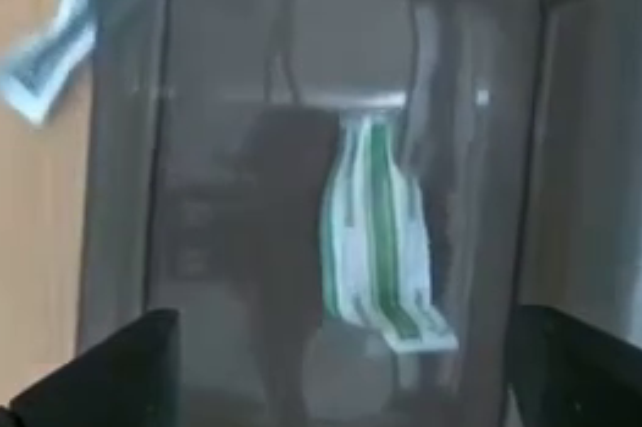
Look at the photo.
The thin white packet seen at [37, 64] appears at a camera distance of 249 mm.
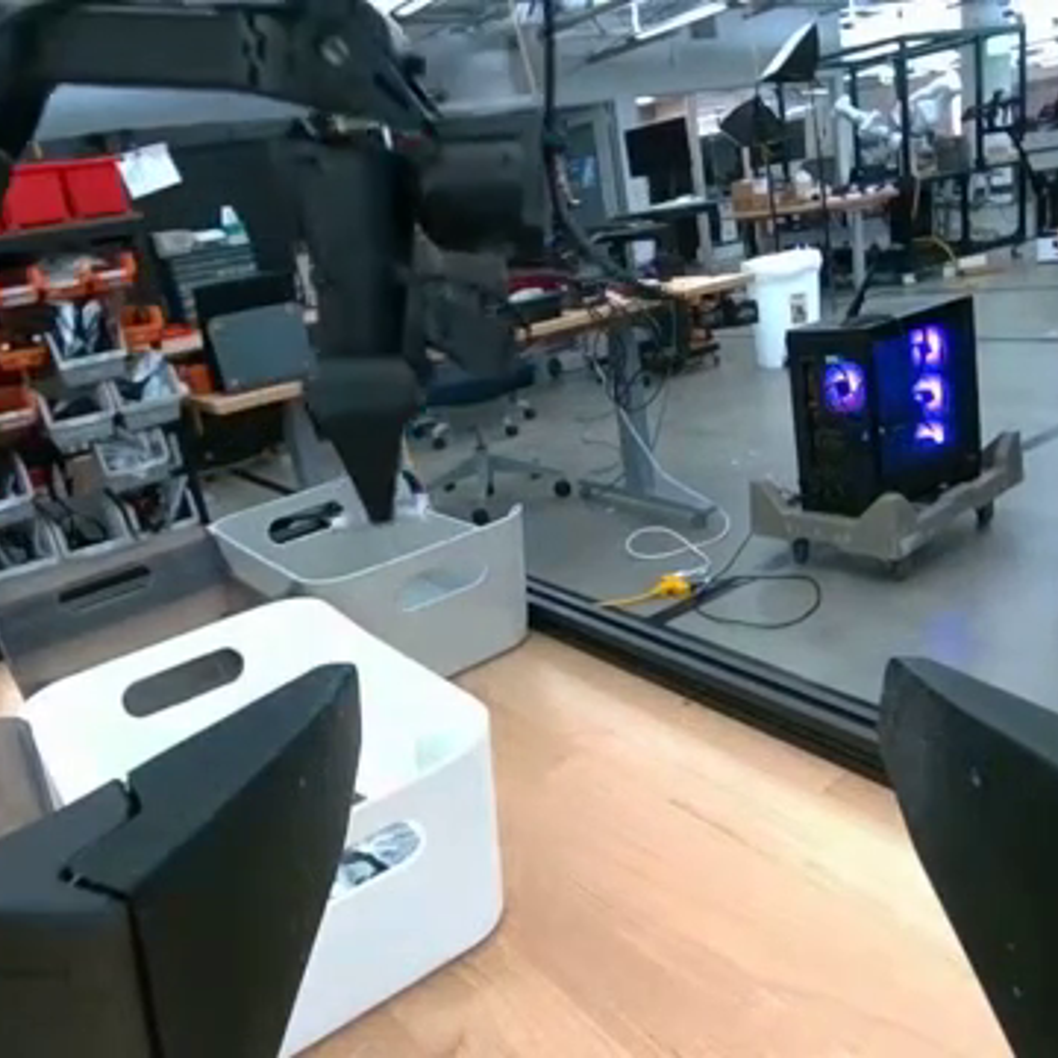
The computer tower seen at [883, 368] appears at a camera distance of 2462 mm.
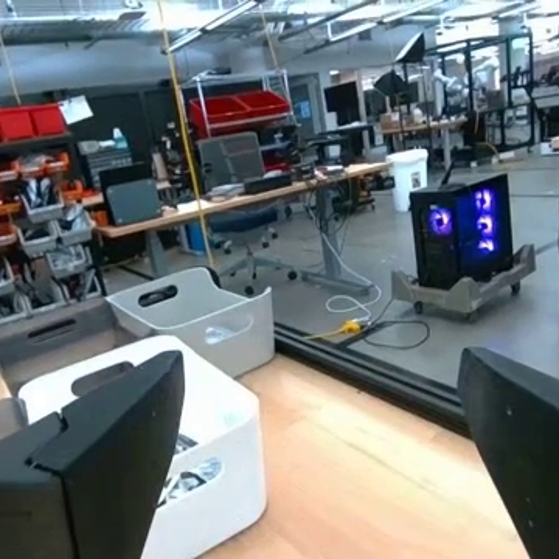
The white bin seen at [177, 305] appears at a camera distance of 692 mm.
